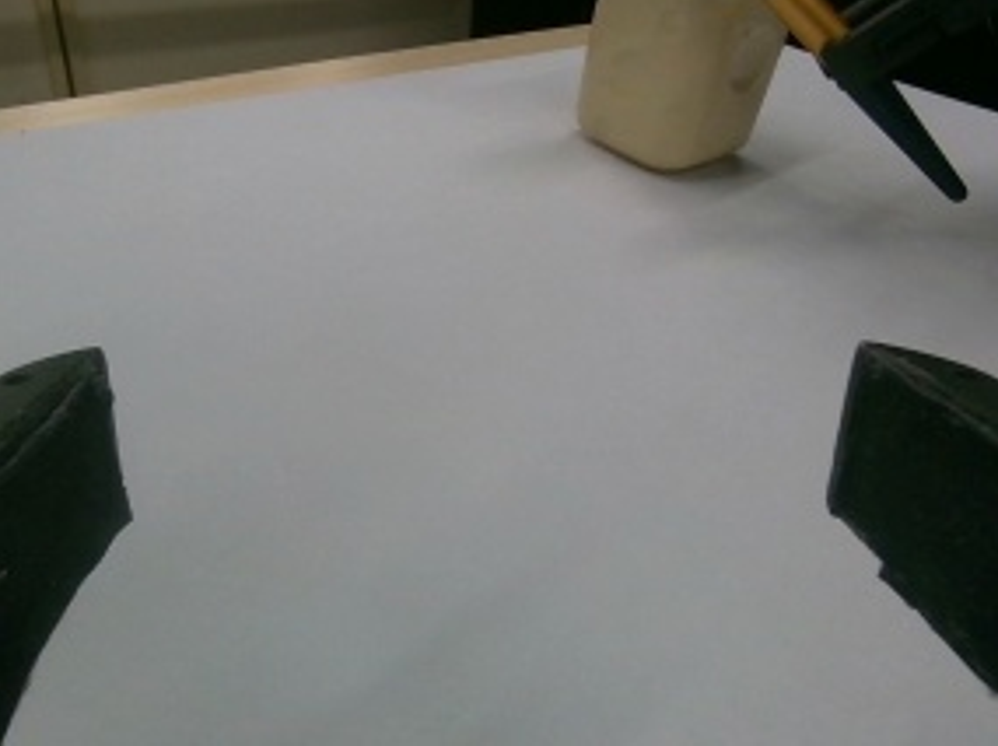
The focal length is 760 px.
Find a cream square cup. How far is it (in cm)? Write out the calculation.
Pixel: (684, 33)
Opposite edges: (590, 28), (771, 70)
Size in pixels = √((771 - 590)² + (70 - 28)²) = 186 px
True size ≈ 9.6 cm
Distance = focal length × true size / size in pixels = 760 × 9.6 / 186 = 39.2 cm
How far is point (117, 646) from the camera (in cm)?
18.0
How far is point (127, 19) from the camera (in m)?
1.443
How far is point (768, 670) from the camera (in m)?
0.187
